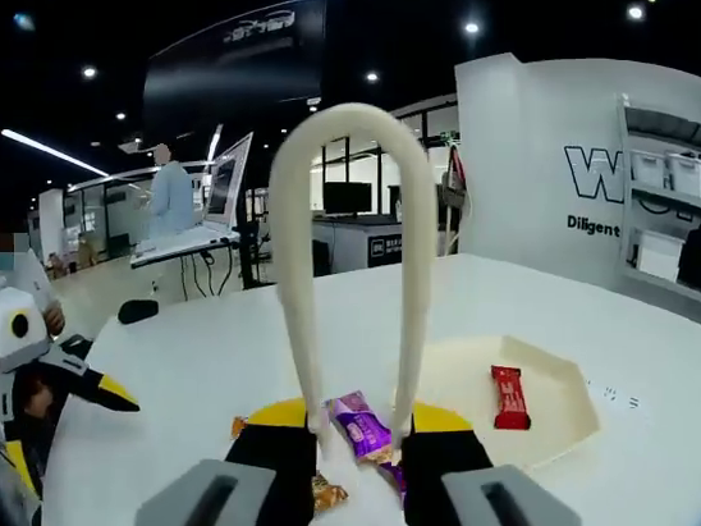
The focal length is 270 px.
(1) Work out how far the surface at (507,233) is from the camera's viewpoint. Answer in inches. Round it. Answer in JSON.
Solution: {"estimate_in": 93}
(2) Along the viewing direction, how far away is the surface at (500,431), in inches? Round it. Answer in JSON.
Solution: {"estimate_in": 7}
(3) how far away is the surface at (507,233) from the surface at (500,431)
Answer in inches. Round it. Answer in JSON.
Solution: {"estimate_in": 104}
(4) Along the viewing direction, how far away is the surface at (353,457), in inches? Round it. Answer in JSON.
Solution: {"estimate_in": 7}
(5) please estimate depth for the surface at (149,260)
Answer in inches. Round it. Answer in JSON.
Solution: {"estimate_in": 17}
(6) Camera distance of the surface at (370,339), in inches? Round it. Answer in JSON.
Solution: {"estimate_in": 15}
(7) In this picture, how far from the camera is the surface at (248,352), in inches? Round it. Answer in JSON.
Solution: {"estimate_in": 13}
